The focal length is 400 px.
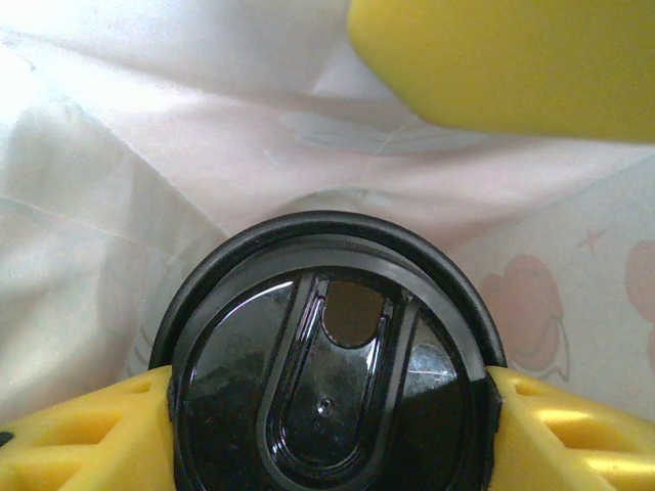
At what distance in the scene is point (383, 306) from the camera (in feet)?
0.280

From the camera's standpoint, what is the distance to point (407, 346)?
0.271 feet

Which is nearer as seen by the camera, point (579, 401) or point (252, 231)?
point (579, 401)

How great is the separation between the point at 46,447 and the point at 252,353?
3.7cm

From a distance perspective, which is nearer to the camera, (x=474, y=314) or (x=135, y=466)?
(x=135, y=466)

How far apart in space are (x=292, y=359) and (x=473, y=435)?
40 millimetres

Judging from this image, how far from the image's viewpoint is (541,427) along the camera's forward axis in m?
0.066

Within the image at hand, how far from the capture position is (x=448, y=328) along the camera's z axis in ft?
0.268

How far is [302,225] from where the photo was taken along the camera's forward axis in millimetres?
91

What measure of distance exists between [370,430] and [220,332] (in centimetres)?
3.7

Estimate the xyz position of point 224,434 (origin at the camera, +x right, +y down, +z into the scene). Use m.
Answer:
(-0.021, 0.038, 0.080)

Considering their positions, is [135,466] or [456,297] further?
[456,297]

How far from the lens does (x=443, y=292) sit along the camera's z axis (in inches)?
3.64

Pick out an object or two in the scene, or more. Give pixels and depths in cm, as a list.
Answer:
- cup (328, 383): 8.4 cm

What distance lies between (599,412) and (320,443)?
0.052 meters

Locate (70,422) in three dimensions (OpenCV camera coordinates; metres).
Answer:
(-0.046, 0.032, 0.071)

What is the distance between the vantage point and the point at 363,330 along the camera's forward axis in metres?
0.085

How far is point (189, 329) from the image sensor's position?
82mm
